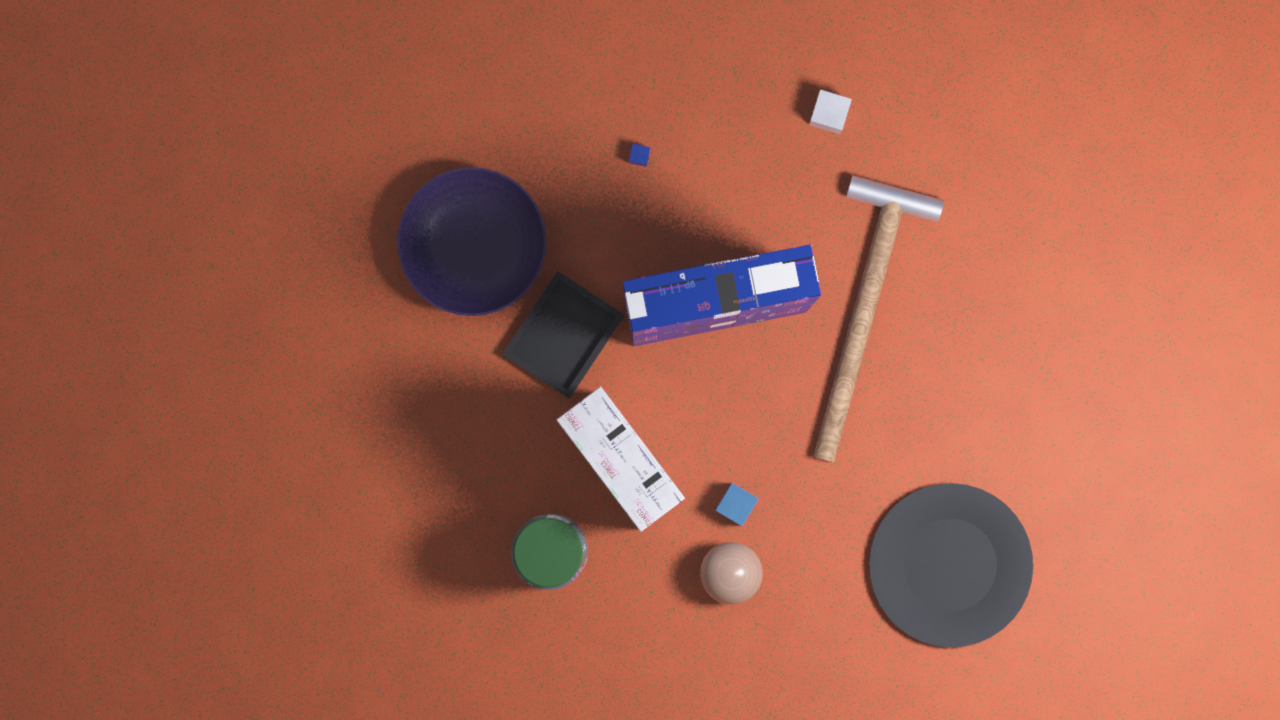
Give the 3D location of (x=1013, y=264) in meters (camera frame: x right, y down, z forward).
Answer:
(0.435, -0.111, 3.389)

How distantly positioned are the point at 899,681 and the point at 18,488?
1.047 metres

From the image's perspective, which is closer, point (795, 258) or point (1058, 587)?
point (795, 258)

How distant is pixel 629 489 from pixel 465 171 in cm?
45.2

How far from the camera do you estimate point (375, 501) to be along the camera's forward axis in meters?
3.378

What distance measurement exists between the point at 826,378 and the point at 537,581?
425 mm

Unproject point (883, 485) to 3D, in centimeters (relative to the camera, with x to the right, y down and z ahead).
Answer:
(28.3, 14.6, 337.8)

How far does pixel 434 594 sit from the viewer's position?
132.79 inches

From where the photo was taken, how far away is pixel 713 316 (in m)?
3.089

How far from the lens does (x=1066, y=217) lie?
3.392m

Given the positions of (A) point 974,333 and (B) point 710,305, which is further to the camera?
(A) point 974,333

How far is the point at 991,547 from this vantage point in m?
3.370

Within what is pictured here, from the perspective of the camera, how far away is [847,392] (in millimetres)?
3358

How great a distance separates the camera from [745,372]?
3.384m

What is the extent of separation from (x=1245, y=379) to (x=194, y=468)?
4.026 ft

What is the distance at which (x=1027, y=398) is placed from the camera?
11.095 ft
